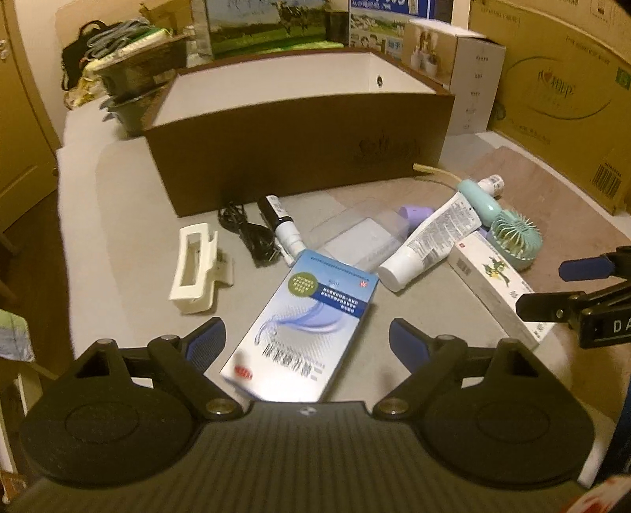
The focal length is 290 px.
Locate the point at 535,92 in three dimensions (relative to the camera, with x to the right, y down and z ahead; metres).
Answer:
(0.404, -0.281, 0.345)

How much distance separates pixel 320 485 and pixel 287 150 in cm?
29.2

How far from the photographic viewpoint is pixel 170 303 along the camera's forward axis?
0.831 feet

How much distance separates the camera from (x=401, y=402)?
0.198 feet

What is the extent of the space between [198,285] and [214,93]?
1.191 feet

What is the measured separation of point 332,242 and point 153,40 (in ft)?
3.414

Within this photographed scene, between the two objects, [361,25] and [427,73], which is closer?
[427,73]

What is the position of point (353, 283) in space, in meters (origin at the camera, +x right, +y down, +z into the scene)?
(0.034, 0.024, 0.214)

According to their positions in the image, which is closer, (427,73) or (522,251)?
(522,251)

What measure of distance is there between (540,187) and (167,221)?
21.49 inches

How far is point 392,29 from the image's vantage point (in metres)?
0.474

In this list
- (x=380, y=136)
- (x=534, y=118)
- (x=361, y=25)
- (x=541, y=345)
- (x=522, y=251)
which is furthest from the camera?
(x=361, y=25)

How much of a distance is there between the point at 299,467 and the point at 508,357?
0.231ft

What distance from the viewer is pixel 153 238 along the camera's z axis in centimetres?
30.6

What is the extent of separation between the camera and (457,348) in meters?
0.085

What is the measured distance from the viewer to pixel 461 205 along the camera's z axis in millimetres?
283

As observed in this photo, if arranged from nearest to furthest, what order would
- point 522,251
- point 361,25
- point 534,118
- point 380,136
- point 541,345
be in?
point 541,345 < point 522,251 < point 380,136 < point 534,118 < point 361,25

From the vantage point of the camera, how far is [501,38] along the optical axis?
0.335 m

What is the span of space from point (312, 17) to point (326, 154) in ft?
1.497

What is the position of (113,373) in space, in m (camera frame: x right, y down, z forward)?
(-0.054, 0.034, 0.064)

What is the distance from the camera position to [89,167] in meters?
0.430

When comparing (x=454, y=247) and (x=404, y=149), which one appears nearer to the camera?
(x=454, y=247)

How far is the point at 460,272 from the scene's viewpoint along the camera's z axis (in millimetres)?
258
